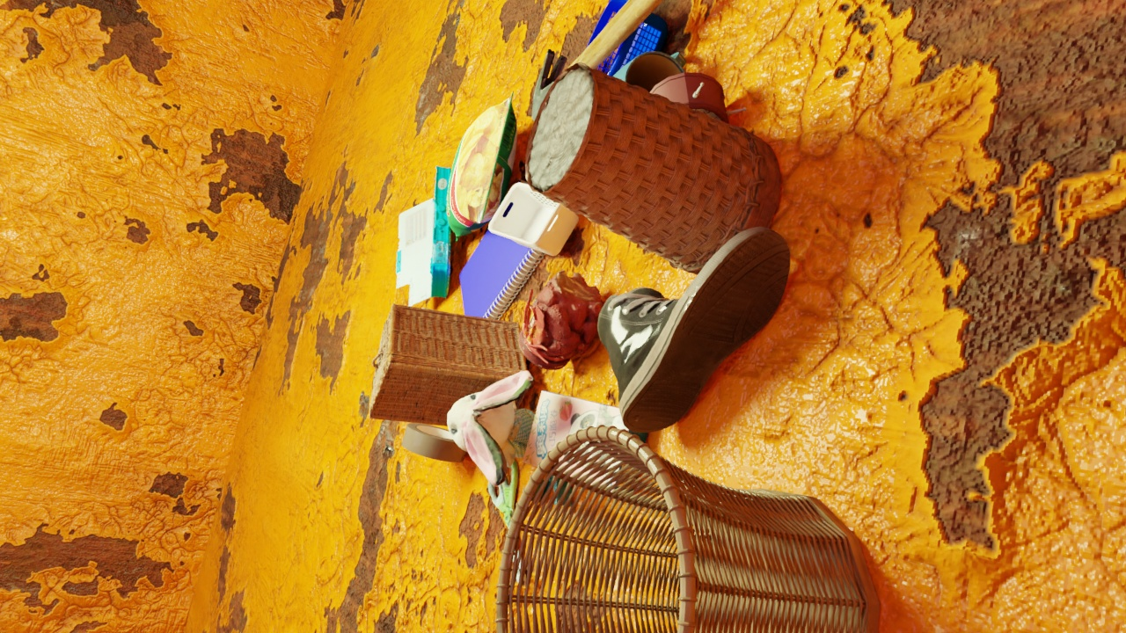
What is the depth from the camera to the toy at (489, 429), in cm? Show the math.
Edge pixels: (524, 370), (490, 484)
Real size across the view ~ 14.3 cm
Size in pixels = sqrt((524 - 490)**2 + (484 - 370)**2) = 119 px
Focal length ~ 810 px
Depth = focal length * real size / size in pixels = 810 * 14.3 / 119 = 97.3 cm
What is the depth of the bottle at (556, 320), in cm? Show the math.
Edge pixels: (560, 271), (560, 368)
Real size across the view ~ 11.5 cm
Size in pixels = 368 - 271 = 97 px
Depth = focal length * real size / size in pixels = 810 * 11.5 / 97 = 96.0 cm
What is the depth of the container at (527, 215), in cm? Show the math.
Edge pixels: (500, 203), (567, 241)
Real size across the view ~ 10.4 cm
Size in pixels = sqrt((567 - 500)**2 + (241 - 203)**2) = 77 px
Depth = focal length * real size / size in pixels = 810 * 10.4 / 77 = 109.4 cm
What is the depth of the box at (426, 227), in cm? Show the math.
Edge pixels: (439, 166), (439, 297)
Real size across the view ~ 23.5 cm
Size in pixels = 297 - 166 = 131 px
Depth = focal length * real size / size in pixels = 810 * 23.5 / 131 = 145.3 cm
